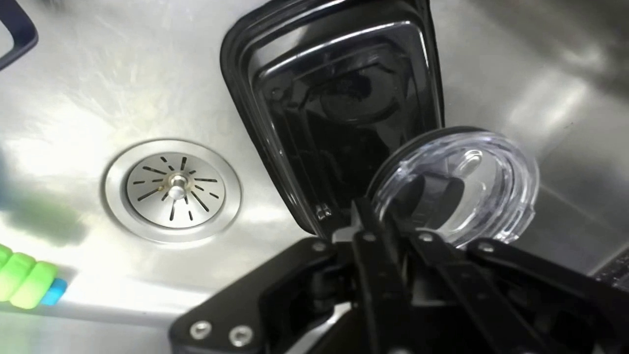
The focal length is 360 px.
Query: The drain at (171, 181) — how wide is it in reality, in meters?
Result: roughly 0.108m
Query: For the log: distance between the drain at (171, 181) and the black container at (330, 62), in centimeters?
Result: The distance is about 17.4cm.
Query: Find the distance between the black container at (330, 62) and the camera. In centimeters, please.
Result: It's 20.9cm away.
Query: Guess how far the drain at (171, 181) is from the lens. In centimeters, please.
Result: It's 30.2cm away.
